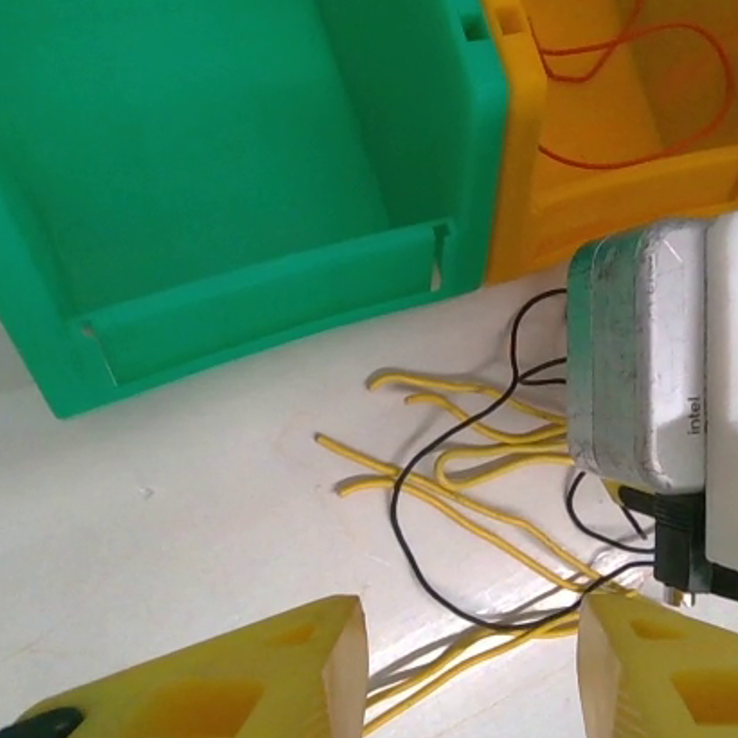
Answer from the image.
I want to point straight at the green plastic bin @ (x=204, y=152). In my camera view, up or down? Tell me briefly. Nudge it up.
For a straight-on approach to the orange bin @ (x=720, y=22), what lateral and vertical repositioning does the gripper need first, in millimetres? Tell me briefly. That's 87 mm right and 74 mm up.
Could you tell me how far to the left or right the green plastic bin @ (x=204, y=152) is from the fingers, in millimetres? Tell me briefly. Roughly 80 mm left for the green plastic bin @ (x=204, y=152).
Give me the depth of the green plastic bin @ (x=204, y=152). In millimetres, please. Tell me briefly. It's 214 mm away.
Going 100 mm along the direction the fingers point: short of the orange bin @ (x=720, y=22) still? yes
